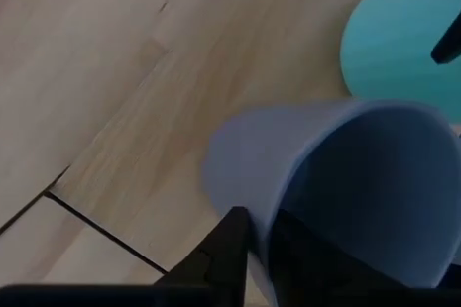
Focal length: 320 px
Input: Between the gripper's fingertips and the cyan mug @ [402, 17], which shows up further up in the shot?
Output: In the shot, the cyan mug @ [402, 17] appears further up.
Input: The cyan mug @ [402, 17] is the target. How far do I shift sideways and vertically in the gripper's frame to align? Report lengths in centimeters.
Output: Move the gripper 8 centimeters right and 7 centimeters up.
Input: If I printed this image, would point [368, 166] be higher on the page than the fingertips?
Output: Yes.
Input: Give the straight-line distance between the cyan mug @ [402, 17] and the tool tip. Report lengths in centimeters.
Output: My estimate: 13 centimeters.
